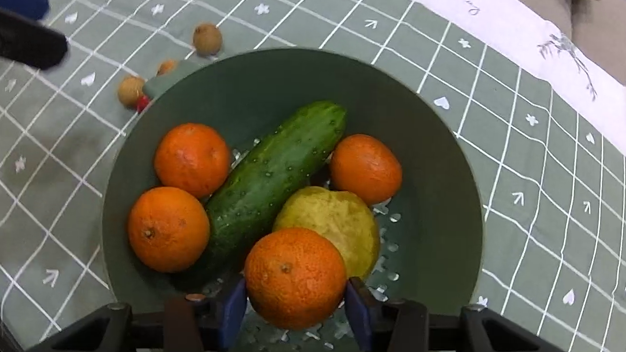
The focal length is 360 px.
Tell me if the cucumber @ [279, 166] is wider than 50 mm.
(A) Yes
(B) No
B
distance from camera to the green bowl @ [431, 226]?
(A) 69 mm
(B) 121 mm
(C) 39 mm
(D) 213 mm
D
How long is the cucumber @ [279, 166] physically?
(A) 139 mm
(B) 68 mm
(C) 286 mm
A
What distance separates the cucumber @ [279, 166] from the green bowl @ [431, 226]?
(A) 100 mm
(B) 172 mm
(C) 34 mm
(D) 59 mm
A
